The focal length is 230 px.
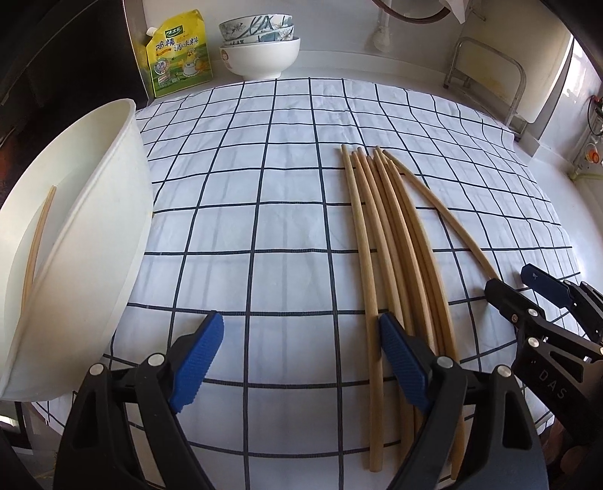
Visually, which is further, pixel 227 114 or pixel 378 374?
pixel 227 114

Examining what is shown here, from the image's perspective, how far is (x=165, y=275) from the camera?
0.13 metres

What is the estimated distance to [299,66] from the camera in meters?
0.35

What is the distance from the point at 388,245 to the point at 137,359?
171 millimetres

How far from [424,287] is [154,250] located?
0.18 metres

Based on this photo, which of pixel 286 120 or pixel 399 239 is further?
pixel 286 120

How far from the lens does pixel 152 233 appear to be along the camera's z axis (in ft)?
0.48

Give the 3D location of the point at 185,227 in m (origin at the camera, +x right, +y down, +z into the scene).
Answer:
(-0.083, -0.018, 0.149)

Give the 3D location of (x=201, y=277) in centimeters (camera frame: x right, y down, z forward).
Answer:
(-6.1, 1.5, 13.0)

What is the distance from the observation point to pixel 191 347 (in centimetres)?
8.0

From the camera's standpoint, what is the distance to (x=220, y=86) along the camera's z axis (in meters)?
0.26

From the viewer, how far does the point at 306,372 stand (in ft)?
0.34

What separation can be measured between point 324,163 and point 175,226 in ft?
0.42

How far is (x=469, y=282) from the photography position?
0.13m

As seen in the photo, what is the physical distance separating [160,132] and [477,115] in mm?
473

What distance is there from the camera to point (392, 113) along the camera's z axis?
0.24m

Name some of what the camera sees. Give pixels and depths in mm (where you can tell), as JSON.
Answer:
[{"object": "checked cloth", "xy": [264, 188], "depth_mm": 166}, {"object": "yellow seasoning pouch", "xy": [181, 52]}, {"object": "chopstick", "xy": [37, 241]}, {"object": "white tub", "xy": [94, 226]}]

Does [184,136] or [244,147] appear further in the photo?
[184,136]
